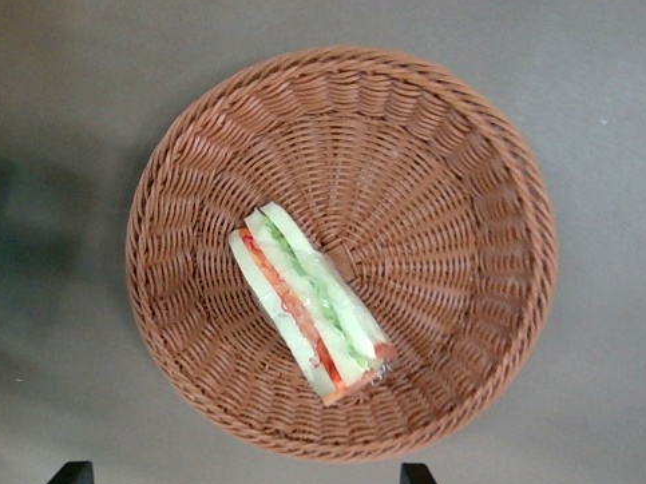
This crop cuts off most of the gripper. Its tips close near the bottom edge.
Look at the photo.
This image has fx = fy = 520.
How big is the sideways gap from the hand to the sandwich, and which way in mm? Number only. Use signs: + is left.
-25
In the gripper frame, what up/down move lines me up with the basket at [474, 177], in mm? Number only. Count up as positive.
106
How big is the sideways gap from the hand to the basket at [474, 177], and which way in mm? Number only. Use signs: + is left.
-140
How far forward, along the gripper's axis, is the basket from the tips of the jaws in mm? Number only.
211
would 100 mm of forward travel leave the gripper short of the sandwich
yes
